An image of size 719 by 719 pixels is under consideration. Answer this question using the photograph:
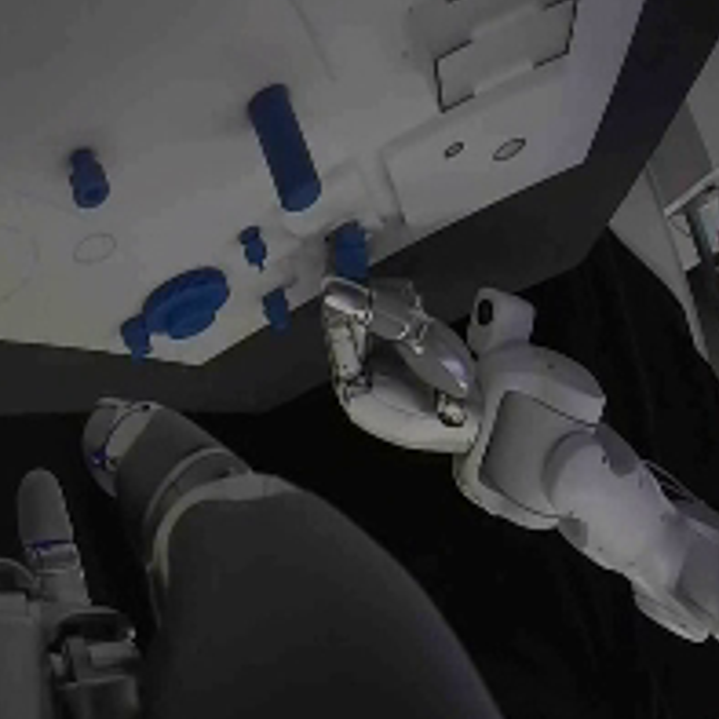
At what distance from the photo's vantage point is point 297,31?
6.58 inches

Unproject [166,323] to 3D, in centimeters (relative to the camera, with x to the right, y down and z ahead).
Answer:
(-12.8, -2.4, 31.9)

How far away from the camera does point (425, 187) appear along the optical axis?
1.118 feet

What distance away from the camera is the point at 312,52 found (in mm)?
180

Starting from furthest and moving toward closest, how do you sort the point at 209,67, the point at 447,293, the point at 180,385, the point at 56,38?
the point at 447,293
the point at 180,385
the point at 209,67
the point at 56,38

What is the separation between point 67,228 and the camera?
204 millimetres

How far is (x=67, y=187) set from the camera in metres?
0.16

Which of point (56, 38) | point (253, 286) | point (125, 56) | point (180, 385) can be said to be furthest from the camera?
point (180, 385)

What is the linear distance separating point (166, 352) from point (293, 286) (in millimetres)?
120

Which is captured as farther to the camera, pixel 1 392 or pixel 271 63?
pixel 1 392

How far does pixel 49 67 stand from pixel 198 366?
392 mm

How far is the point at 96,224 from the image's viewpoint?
21.5 centimetres

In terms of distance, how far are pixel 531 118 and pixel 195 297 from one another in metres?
0.23

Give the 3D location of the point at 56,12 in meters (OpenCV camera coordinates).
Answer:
(-0.070, -0.081, 0.108)

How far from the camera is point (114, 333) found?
324 millimetres

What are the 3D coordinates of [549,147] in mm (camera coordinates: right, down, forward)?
(140, -125, 357)

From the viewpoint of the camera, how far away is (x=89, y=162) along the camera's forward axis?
0.505 feet

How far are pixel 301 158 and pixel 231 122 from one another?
0.03 metres

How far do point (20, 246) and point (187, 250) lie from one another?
0.11 metres

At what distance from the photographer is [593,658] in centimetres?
116.5

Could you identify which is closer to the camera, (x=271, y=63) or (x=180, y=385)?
(x=271, y=63)

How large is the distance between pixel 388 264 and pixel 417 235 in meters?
0.05

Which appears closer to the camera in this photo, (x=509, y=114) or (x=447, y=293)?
(x=509, y=114)
